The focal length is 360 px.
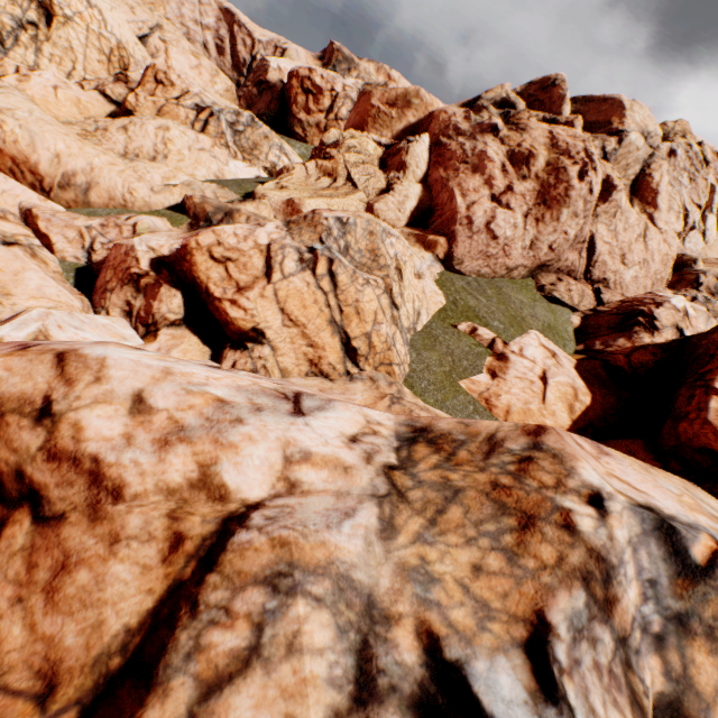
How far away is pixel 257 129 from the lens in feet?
95.7

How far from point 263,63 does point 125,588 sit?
89658mm

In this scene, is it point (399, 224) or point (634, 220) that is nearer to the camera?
point (399, 224)

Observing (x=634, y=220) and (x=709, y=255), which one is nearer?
(x=634, y=220)

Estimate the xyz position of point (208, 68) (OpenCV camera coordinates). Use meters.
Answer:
(-22.18, -42.64, 52.78)

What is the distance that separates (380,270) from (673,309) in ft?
34.8

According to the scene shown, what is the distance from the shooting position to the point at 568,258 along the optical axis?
13688 millimetres

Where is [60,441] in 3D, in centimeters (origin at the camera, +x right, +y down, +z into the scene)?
(-263, 73, 316)

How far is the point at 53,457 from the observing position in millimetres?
3121

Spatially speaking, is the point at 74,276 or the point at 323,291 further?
the point at 74,276

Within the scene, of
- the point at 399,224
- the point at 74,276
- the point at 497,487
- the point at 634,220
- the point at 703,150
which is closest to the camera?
the point at 497,487

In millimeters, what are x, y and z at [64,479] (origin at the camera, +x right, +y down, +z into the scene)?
(-2514, 1029, 3064)

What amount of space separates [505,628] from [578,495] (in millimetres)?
1488

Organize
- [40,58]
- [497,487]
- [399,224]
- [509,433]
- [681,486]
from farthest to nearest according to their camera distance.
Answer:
[40,58]
[399,224]
[681,486]
[509,433]
[497,487]

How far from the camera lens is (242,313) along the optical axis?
7832 mm

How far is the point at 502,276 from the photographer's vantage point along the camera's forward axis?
12.9m

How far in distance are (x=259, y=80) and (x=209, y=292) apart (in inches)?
3117

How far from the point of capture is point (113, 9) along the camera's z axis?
36.3 meters

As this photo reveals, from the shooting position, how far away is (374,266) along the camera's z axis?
924 cm

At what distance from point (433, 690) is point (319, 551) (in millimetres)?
1112

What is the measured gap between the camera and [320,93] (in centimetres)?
6322

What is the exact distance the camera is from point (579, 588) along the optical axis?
2773mm

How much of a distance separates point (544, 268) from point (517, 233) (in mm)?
1767
